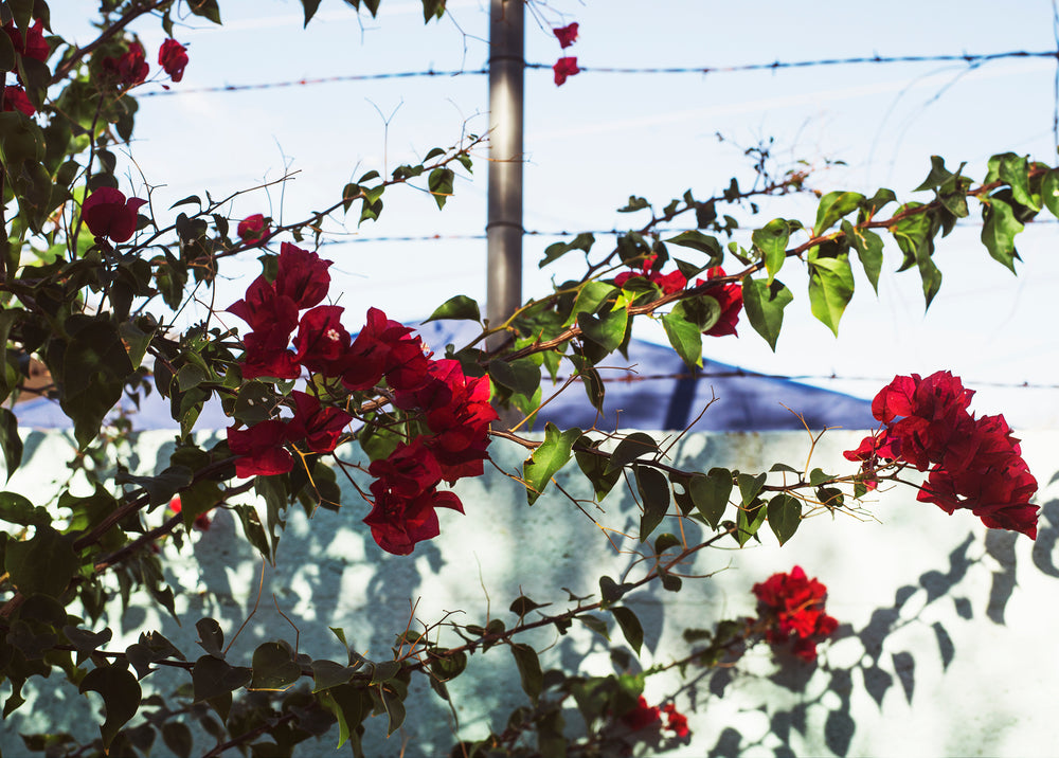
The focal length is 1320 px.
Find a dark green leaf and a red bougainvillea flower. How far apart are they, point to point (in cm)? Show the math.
Dark green leaf: pixel (113, 697), depth ≈ 94.4 cm
Red bougainvillea flower: pixel (952, 450), depth ≈ 96.6 cm
Offset in the image plane ≈ 63.3 cm
Depth offset = 96.6 - 94.4 = 2.2 cm
Total distance = sqrt(offset in the image plane^2 + depth offset^2) = sqrt(63.3^2 + 2.2^2) = 63.3 cm
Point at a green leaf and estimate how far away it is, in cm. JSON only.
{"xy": [829, 288], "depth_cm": 116.9}
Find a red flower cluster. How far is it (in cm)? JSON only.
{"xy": [361, 373], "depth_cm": 86.6}
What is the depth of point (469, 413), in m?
0.884
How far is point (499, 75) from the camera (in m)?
1.727
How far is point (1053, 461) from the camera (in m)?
1.584
